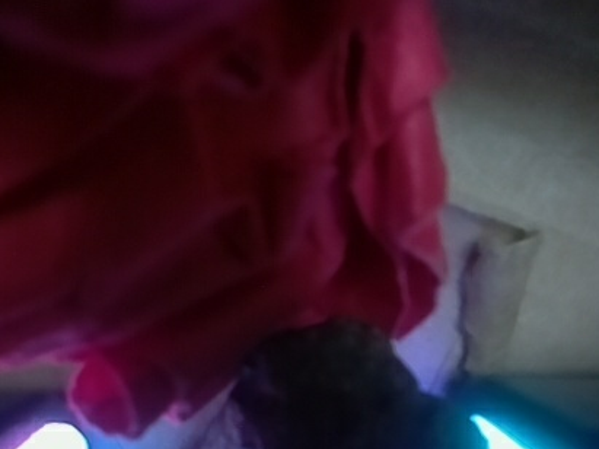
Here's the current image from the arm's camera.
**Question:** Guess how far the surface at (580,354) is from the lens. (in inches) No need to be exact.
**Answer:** 3

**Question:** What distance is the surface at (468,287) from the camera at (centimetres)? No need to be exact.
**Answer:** 7

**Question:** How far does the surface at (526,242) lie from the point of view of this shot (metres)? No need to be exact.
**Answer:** 0.06

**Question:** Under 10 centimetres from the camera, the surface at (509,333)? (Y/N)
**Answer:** Y

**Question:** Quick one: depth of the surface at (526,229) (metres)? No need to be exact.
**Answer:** 0.06

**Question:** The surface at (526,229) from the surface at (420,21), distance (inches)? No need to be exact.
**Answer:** 1

